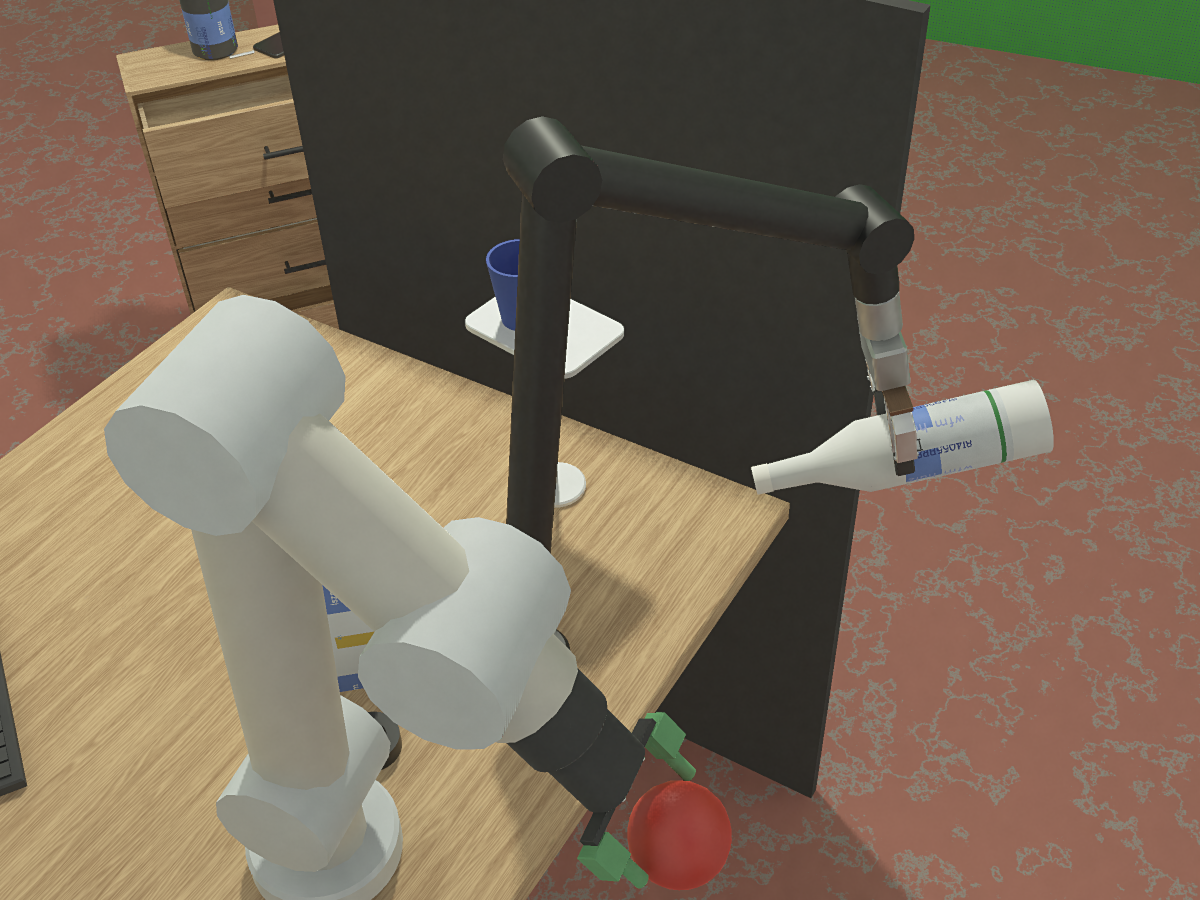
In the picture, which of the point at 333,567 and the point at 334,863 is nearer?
the point at 333,567

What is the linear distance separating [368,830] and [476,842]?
101 mm

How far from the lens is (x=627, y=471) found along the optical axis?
1610 mm

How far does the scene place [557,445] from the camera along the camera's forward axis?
1.180 meters

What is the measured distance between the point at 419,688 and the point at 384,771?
18.73 inches

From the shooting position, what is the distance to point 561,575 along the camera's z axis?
92.5cm

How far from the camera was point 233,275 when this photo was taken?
2.736 m

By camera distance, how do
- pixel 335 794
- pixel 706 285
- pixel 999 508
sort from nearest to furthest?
pixel 335 794 < pixel 706 285 < pixel 999 508

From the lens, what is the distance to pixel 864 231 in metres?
1.171

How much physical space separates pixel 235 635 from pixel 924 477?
73.3cm

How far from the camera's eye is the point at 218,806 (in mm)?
1132

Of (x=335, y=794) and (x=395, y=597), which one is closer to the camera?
(x=395, y=597)

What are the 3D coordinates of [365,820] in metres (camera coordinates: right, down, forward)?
(-0.212, 0.335, 1.223)

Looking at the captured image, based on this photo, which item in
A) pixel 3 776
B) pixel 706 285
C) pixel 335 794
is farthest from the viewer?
pixel 706 285

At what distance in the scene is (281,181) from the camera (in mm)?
2501

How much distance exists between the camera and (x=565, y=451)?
1.639 metres

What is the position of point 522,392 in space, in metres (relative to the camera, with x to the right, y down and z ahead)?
(-0.065, -0.048, 1.130)

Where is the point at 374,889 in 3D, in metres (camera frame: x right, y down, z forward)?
(-0.201, 0.392, 1.206)

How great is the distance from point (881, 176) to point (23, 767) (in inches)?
42.35

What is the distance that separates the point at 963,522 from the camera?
275.4 cm

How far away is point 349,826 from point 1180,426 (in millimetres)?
2336

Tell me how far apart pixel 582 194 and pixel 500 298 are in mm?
405

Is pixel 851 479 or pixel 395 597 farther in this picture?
pixel 851 479
